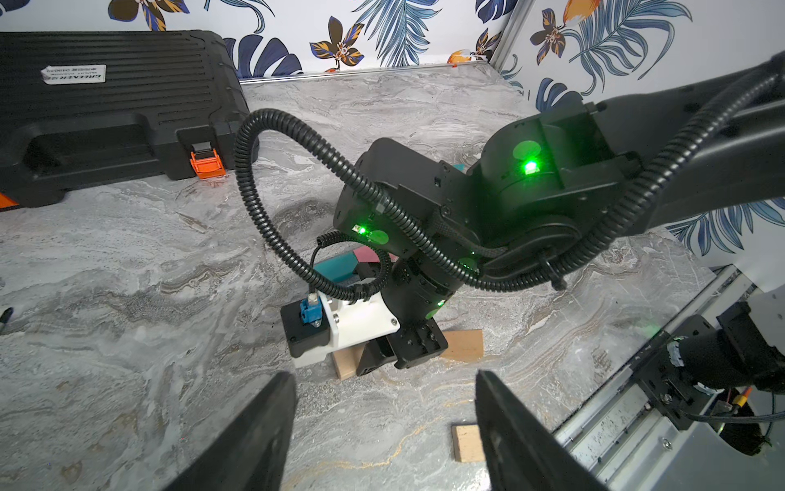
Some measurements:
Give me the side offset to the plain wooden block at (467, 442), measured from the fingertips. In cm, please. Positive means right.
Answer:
+8.7
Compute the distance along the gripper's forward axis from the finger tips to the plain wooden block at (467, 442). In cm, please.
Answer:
10.6
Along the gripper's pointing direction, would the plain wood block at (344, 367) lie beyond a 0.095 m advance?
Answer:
yep
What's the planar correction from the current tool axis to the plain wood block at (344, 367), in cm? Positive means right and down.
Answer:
(-4.4, +16.1)
